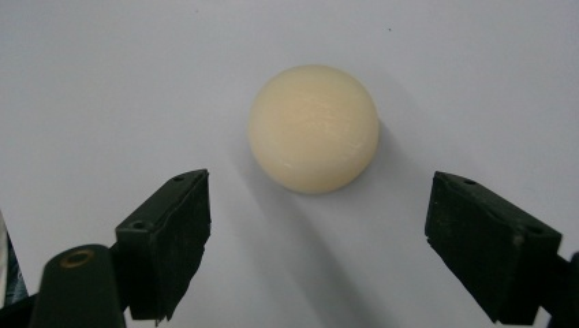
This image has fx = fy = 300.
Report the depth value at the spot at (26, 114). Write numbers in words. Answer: nineteen centimetres
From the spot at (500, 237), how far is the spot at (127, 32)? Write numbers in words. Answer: twenty-five centimetres
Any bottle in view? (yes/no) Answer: no
